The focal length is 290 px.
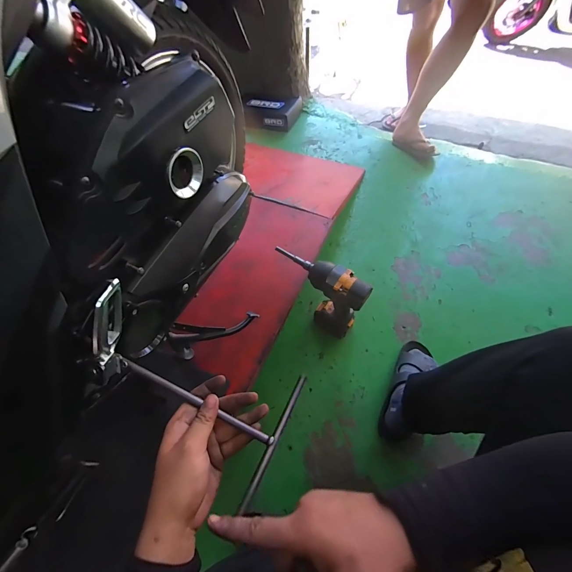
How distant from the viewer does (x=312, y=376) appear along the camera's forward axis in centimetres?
84.7

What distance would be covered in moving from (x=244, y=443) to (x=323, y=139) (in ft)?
4.711

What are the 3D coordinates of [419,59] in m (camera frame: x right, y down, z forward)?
(0.602, -1.019, 1.289)

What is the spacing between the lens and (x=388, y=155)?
4.414 feet

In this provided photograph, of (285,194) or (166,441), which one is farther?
(285,194)

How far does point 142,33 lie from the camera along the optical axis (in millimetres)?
376

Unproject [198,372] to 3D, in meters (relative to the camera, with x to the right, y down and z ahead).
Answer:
(-0.219, 0.218, 0.721)

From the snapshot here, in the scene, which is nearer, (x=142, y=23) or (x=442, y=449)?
(x=142, y=23)

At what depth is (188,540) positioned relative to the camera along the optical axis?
0.273m

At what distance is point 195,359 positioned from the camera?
741 millimetres

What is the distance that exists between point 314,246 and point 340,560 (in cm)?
75.8

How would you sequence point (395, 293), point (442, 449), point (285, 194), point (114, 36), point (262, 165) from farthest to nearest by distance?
1. point (262, 165)
2. point (285, 194)
3. point (395, 293)
4. point (442, 449)
5. point (114, 36)

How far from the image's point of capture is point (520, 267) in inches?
40.11

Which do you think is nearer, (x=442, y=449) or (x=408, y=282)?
(x=442, y=449)

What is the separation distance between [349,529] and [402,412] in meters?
0.495

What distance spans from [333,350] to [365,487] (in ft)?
1.146

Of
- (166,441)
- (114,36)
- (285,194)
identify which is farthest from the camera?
(285,194)

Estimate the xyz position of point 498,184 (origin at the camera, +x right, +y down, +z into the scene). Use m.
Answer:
(0.905, -0.431, 1.218)

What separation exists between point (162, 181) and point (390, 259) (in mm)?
857

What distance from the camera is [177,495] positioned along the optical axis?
10.58 inches

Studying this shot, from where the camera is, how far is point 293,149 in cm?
140.1

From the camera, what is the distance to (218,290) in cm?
84.6

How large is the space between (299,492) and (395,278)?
2.274 ft
